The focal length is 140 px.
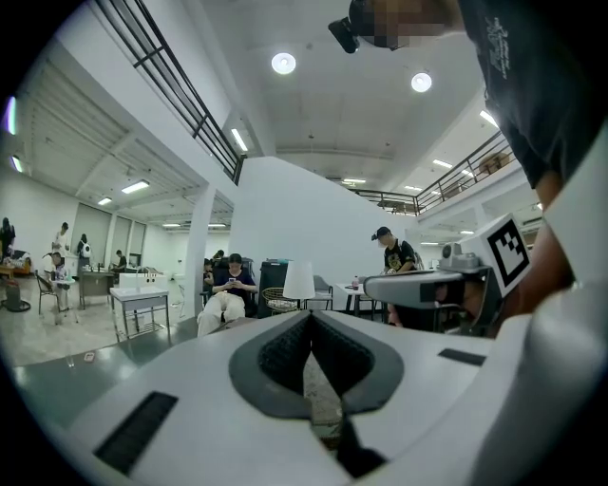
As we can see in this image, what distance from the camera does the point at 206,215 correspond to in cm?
223.0

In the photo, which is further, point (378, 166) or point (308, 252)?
point (378, 166)

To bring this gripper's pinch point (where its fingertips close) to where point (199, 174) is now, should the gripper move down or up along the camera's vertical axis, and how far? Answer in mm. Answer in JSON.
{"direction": "up", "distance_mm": 1172}

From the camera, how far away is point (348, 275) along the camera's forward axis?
2891mm

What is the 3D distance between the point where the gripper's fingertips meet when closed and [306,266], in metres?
0.548

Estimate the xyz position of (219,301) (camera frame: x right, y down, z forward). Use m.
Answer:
(-0.935, 0.641, 1.344)

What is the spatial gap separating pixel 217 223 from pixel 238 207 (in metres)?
2.186

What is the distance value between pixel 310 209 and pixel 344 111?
4065 mm

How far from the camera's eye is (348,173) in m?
7.416

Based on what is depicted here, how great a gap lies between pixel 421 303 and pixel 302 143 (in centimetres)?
695.2

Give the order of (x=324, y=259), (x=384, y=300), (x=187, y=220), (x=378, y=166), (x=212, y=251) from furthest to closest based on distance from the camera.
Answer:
(x=378, y=166), (x=212, y=251), (x=187, y=220), (x=324, y=259), (x=384, y=300)

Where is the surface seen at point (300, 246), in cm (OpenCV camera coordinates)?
(-12.6, 8.9, 295.9)

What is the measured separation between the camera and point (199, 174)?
6.242ft

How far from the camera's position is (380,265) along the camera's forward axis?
294.6cm

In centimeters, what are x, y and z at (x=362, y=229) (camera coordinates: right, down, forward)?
(123.0, -28.4, 304.8)

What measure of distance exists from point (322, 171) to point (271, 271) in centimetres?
700.8

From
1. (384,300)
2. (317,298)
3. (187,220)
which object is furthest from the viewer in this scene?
(187,220)

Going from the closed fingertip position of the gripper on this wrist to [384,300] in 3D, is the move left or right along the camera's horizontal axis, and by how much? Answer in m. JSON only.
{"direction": "right", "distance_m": 0.082}

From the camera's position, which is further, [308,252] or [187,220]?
[187,220]

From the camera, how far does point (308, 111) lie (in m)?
3.967

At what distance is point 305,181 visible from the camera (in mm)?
3207

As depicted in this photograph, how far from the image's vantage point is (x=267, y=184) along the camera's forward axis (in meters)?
3.211

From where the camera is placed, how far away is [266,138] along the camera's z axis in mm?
4499

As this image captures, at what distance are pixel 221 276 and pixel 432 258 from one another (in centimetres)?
871.8

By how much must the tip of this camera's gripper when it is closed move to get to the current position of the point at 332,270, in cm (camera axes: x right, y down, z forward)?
(51.2, 52.6, 278.9)

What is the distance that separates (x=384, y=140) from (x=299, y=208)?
523.5 cm
